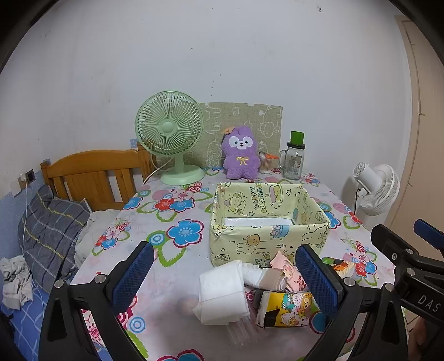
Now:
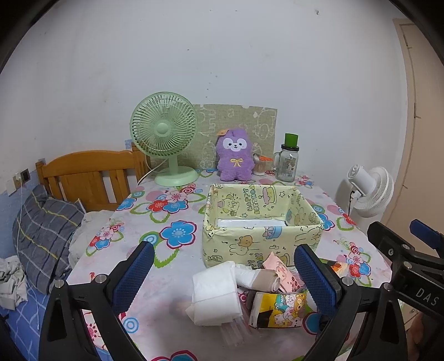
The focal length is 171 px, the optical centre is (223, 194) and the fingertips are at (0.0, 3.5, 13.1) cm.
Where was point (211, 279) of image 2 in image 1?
[218, 279]
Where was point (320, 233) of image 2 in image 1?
[327, 232]
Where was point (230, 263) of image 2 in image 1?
[237, 262]
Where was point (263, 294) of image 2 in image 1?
[270, 293]
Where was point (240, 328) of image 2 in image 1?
[247, 328]
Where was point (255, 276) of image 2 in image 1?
[262, 275]
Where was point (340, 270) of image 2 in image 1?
[346, 269]
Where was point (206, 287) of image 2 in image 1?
[213, 286]
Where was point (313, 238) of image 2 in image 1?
[319, 237]
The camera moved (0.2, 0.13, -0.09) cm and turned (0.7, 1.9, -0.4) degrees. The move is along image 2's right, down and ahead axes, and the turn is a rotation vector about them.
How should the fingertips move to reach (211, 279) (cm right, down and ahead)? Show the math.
In image 1: (218, 279)
Lens distortion: small
With the camera's turn undone = (218, 279) rotated by (-0.7, -1.9, 0.4) degrees = (212, 282)
Disparity in y = 282 − 279 = 3 px, too small to triangulate
Depth ≈ 21.6 cm
Right of the camera ≈ -1.6 cm
Down from the camera ≈ 11.9 cm
From the fingertips = (right, down, depth) − fingertips = (-1.6, 11.9, 21.6) − (0.0, 3.5, 13.1) = (-1.6, 8.4, 8.5) cm
Is that point where the fingertips would close? no
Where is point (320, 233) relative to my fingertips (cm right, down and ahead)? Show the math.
In image 1: (327, 232)
Lens distortion: too large to triangulate
Depth ≈ 24.5 cm
Right of the camera ≈ 16.0 cm
Down from the camera ≈ 6.6 cm
From the fingertips = (right, down, depth) − fingertips = (16.0, 6.6, 24.5) − (0.0, 3.5, 13.1) = (16.0, 3.1, 11.4) cm
Is that point where the fingertips would close? no
